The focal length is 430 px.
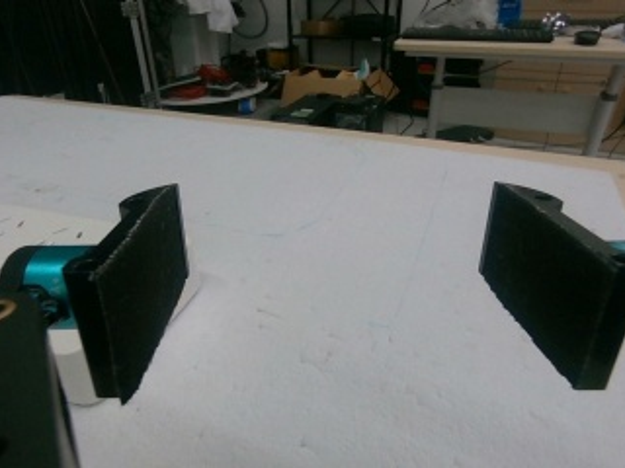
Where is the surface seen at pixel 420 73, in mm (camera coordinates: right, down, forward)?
(678, -1010, 2676)

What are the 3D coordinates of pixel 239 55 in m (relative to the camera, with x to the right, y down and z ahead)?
(-0.531, -1.291, 3.042)

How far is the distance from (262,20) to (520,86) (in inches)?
80.22

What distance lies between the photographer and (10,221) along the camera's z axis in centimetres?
23.4

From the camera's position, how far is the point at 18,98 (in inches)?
24.24

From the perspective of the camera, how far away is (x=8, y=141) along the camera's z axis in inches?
17.55

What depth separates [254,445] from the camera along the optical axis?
0.498 ft

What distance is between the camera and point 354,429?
157mm

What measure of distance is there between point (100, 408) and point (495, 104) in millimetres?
1797

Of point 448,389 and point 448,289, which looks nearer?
point 448,389

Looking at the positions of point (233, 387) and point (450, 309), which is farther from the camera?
point (450, 309)

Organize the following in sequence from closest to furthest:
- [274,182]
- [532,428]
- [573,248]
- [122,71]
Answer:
1. [573,248]
2. [532,428]
3. [274,182]
4. [122,71]

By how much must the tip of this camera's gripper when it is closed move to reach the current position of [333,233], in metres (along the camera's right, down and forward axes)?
(0.008, -0.009, 0.165)

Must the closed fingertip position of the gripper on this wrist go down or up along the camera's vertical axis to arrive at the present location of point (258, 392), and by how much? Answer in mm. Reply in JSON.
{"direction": "down", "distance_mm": 56}

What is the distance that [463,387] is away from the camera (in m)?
0.174

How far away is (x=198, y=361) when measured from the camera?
7.30 inches

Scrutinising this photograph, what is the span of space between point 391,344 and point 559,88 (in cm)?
237.7

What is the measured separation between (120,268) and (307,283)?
0.521 ft

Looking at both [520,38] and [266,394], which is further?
[520,38]

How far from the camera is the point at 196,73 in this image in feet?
9.357

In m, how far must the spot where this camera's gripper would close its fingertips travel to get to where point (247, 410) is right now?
0.086

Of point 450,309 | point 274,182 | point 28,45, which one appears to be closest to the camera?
point 450,309

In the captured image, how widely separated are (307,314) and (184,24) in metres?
2.987

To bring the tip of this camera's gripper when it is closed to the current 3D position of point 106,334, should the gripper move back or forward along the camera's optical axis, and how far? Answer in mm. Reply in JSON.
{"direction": "back", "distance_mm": 38}

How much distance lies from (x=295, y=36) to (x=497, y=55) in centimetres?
233.4

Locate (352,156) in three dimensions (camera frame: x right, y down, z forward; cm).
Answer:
(3.6, -7.1, 39.1)

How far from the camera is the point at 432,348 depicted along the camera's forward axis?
0.192 metres
